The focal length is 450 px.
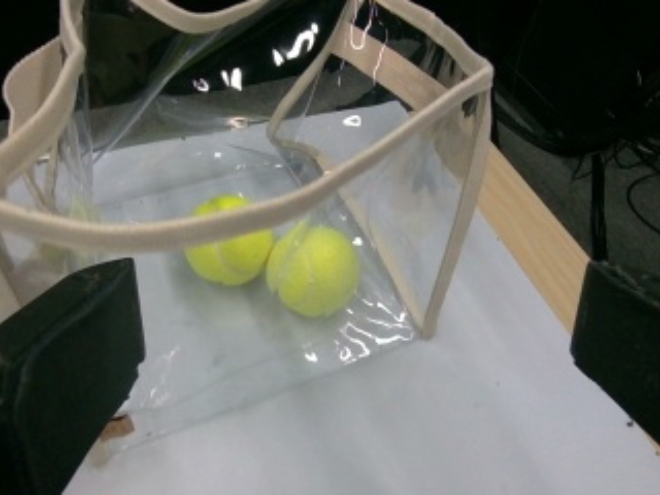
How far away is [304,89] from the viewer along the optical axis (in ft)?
1.214

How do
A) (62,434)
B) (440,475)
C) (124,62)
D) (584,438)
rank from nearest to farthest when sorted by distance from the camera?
(62,434) < (124,62) < (440,475) < (584,438)

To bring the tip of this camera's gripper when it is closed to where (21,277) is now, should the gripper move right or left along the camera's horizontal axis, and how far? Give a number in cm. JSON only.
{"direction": "left", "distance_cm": 11.0}

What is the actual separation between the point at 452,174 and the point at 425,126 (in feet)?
0.268

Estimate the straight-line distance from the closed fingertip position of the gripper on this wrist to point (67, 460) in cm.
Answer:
7.1

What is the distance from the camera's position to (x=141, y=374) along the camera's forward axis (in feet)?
0.995

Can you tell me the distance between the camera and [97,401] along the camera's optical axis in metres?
0.070

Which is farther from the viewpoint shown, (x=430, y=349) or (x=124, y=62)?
(x=430, y=349)

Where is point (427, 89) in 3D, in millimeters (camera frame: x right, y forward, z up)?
(70, 322, 113)

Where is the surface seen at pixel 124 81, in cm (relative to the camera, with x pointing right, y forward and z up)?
(-13.0, 27.9, 10.5)

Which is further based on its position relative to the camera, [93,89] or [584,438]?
[584,438]

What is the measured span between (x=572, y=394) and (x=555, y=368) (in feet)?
0.072

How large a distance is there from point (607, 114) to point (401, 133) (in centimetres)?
156.8

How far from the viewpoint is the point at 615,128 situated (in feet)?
4.843

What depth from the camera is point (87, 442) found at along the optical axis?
67 millimetres

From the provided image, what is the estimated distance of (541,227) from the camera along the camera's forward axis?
1.516 feet

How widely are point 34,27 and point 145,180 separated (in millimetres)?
897

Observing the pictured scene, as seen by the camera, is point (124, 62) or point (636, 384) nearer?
point (636, 384)

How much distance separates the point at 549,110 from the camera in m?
1.480

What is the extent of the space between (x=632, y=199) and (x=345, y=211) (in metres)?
1.393

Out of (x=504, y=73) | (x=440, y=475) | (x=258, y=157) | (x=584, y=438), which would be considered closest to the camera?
(x=440, y=475)

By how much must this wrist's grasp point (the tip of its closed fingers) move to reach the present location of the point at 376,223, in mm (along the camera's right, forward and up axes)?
(34, 275, 27)

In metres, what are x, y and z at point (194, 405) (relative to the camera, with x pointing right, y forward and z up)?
(-0.091, 0.297, -0.106)

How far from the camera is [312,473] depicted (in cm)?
28.5

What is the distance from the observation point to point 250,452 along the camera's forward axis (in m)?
0.287

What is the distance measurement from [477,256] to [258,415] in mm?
233

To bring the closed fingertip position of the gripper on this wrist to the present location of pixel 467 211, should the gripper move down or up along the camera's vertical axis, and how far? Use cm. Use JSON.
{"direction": "up", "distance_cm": 2.7}
